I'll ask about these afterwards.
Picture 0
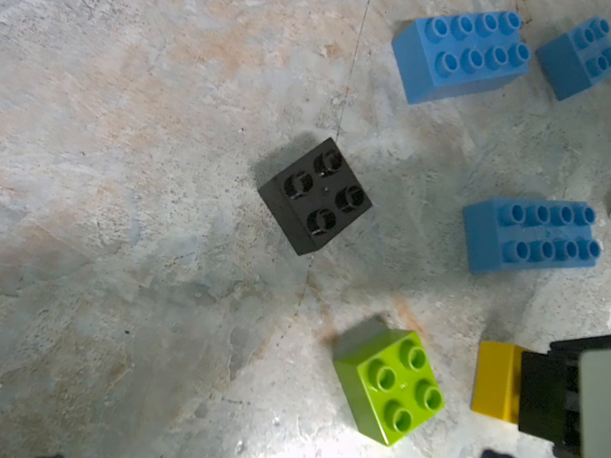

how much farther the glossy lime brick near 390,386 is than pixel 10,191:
2.5 centimeters
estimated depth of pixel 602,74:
25.4 centimeters
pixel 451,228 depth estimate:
21.8 centimeters
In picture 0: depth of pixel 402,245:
20.4 centimeters
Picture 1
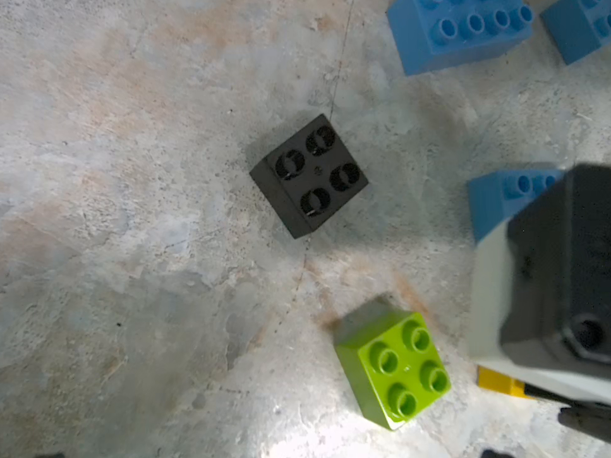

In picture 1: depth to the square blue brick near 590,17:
23.7 centimeters
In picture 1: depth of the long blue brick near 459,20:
20.1 centimeters
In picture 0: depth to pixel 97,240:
14.9 centimeters
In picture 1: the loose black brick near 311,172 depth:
16.1 centimeters
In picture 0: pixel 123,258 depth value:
15.2 centimeters
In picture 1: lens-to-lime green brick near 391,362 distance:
16.0 centimeters
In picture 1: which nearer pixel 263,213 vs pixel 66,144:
pixel 66,144
